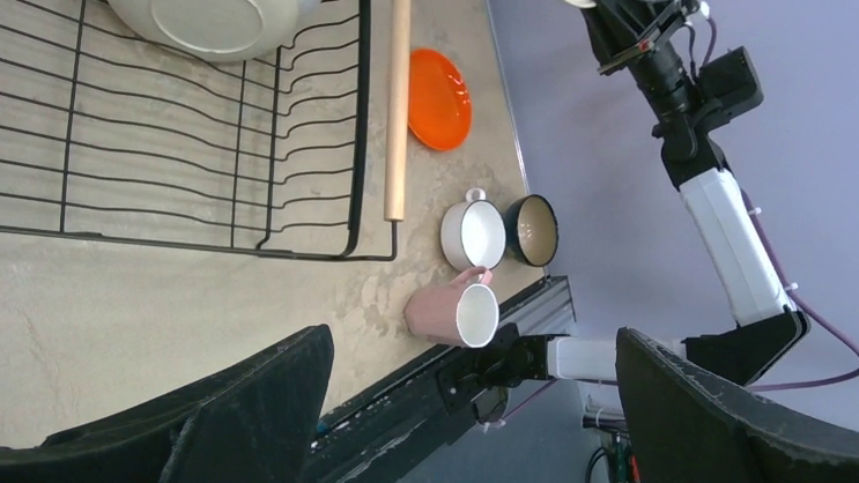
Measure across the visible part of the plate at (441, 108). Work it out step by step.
Physical size ≈ 14.9 cm
Edges: (439, 53), (439, 149)
Size in the image = 149 - 53 = 96 px
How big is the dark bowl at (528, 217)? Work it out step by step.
Physical size ≈ 11.8 cm
Edges: (527, 196), (537, 266)
Size in the image = √((537 - 527)² + (266 - 196)²) = 71 px
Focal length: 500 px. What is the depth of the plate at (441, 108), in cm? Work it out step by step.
Depth = focal length × physical size / size in the image = 500 × 14.9 / 96 = 77.6 cm
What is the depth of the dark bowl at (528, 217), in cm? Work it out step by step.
Depth = focal length × physical size / size in the image = 500 × 11.8 / 71 = 83.1 cm
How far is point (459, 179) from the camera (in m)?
0.801
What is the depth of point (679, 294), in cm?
87.6
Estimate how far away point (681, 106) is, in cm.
59.1
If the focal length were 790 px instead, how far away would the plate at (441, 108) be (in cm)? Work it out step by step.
Depth = focal length × physical size / size in the image = 790 × 14.9 / 96 = 122.6 cm
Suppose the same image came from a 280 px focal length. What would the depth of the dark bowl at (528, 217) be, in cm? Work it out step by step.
Depth = focal length × physical size / size in the image = 280 × 11.8 / 71 = 46.5 cm
